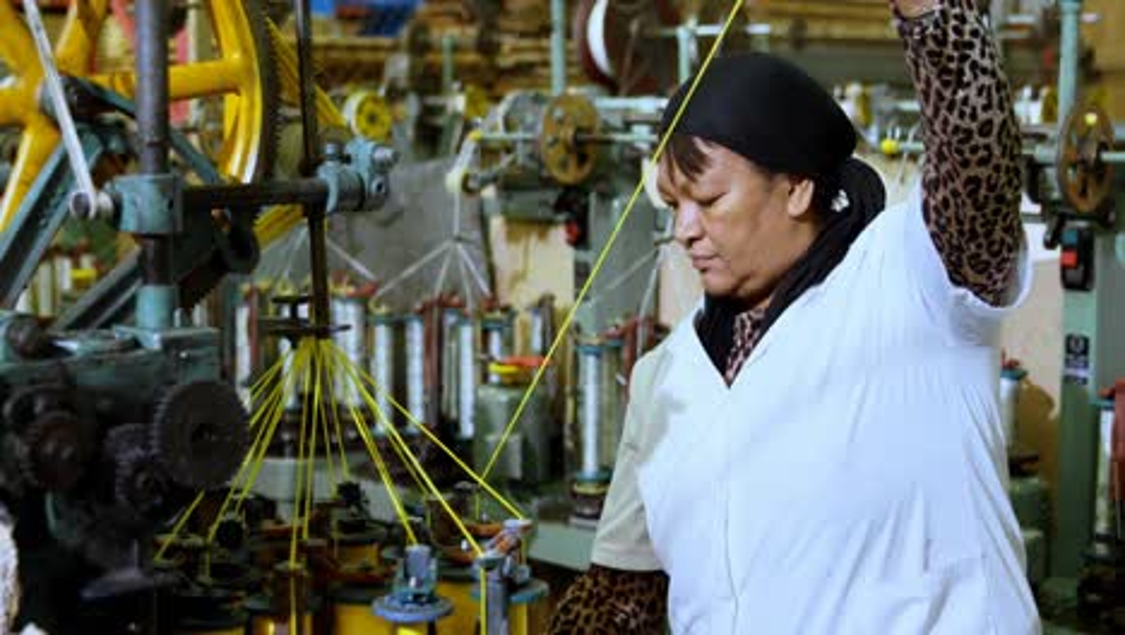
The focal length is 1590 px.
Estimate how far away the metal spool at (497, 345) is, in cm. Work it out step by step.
Edges: (490, 311), (490, 380)
Actual span ~ 21.7 cm
Span in pixels = 380 - 311 = 69 px
Distance = focal length * actual span / span in pixels = 1590 * 21.7 / 69 = 500.0 cm
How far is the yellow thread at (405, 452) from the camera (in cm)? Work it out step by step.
Edges: (331, 347), (480, 554)
Actual span ~ 34.3 cm
Span in pixels = sqrt((480 - 331)**2 + (554 - 347)**2) = 255 px
Distance = focal length * actual span / span in pixels = 1590 * 34.3 / 255 = 213.9 cm
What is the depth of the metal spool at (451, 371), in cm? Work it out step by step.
Edges: (453, 308), (451, 420)
Actual span ~ 35.9 cm
Span in pixels = sqrt((453 - 451)**2 + (420 - 308)**2) = 112 px
Distance = focal length * actual span / span in pixels = 1590 * 35.9 / 112 = 509.7 cm
